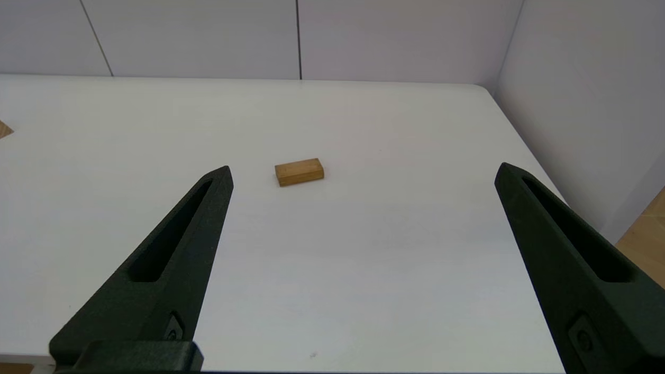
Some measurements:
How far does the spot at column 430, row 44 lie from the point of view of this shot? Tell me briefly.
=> It's 25.5 inches away.
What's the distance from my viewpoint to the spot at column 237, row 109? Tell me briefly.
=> It's about 23.4 inches away.
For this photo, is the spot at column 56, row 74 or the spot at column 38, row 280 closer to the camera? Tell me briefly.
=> The spot at column 38, row 280 is the nearer one.
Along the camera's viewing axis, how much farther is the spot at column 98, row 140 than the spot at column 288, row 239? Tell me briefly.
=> The spot at column 98, row 140 sits 4.9 inches further back.
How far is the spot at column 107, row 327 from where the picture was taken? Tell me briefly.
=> It's about 2.4 inches away.
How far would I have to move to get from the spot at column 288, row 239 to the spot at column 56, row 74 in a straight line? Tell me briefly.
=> Around 27.7 inches.
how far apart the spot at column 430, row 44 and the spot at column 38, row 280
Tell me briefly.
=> About 27.3 inches apart.
